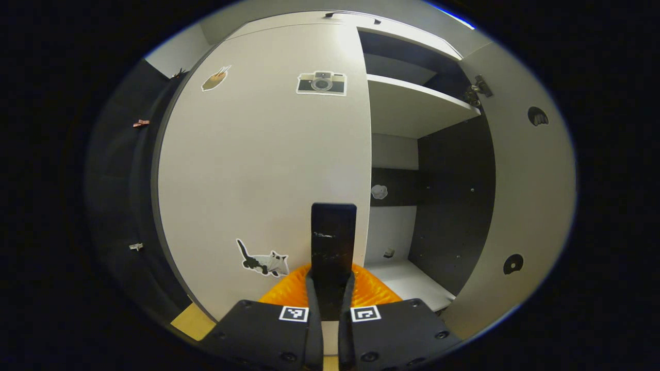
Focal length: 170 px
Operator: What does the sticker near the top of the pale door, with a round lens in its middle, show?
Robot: A camera
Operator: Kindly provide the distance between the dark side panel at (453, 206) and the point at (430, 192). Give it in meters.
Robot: About 0.096 metres.
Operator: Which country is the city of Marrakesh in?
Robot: Marrakesh is in Morocco.
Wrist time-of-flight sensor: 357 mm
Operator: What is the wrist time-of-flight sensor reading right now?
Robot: 357 mm
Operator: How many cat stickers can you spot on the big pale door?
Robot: One
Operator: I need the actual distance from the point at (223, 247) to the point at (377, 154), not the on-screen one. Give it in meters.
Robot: About 0.415 metres.
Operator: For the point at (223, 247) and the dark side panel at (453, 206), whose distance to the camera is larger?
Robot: The dark side panel at (453, 206).
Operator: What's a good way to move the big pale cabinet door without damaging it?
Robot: Slowly and gently, without forcing it
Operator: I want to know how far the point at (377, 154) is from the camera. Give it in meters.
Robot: About 0.426 metres.
